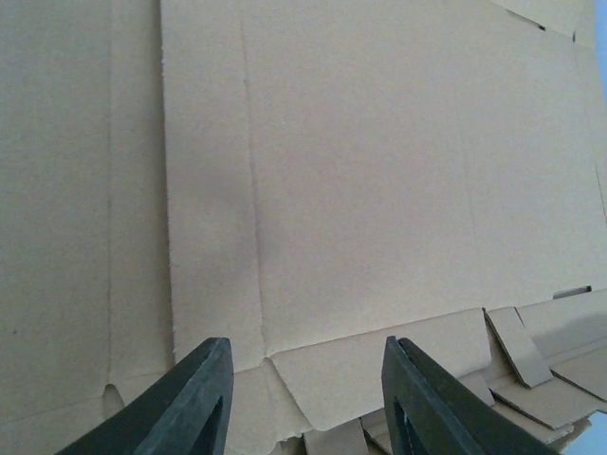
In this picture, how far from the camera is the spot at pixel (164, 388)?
I'd estimate 6.7 cm.
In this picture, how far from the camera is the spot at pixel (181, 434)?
I'd estimate 6.8 cm.
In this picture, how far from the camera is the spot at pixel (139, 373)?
I'd estimate 14.4 cm.
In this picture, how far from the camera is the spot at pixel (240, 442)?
I'd estimate 15.9 cm.
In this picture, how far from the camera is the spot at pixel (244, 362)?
I'd estimate 16.4 cm.
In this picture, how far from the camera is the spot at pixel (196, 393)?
I'd estimate 7.4 cm.
